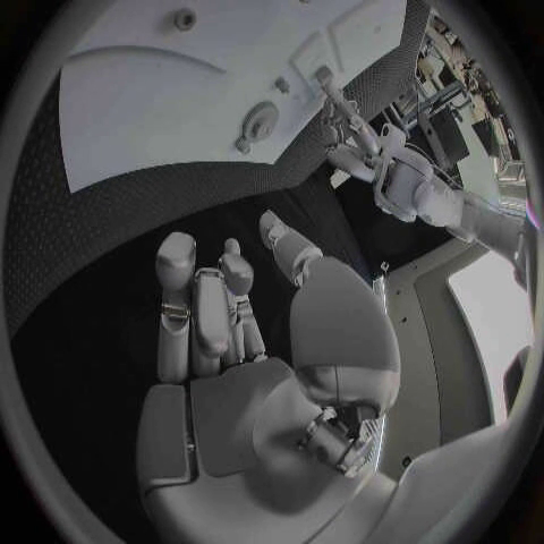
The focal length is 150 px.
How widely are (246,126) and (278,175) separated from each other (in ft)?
1.017

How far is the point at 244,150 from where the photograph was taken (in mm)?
207

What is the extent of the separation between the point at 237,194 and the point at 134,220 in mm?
270

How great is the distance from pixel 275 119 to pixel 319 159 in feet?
1.556

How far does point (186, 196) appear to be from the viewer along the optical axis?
0.240 m

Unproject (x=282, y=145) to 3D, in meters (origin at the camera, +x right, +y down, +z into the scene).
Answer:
(0.035, -0.232, 0.307)

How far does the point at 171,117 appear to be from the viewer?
4.08 inches

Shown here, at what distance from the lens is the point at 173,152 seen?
143 millimetres

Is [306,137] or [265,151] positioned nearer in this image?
[265,151]

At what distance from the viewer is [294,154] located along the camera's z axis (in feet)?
1.288

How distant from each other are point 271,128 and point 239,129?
0.163ft

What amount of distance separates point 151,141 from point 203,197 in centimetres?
18.1

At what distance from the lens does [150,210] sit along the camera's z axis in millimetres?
191

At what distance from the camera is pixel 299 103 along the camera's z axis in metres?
0.201

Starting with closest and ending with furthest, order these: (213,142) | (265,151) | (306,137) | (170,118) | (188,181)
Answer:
(170,118) < (213,142) < (188,181) < (265,151) < (306,137)

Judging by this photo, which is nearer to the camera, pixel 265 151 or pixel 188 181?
pixel 188 181

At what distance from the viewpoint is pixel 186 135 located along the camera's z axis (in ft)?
0.445

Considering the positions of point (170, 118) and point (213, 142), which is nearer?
point (170, 118)

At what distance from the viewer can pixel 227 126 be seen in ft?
0.546

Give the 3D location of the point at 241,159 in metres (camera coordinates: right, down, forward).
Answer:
(-0.049, -0.171, 0.260)

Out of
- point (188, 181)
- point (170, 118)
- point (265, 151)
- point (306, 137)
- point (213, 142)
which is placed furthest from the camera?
point (306, 137)

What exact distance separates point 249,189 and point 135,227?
313 mm

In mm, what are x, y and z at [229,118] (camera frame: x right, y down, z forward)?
(-50, -158, 156)
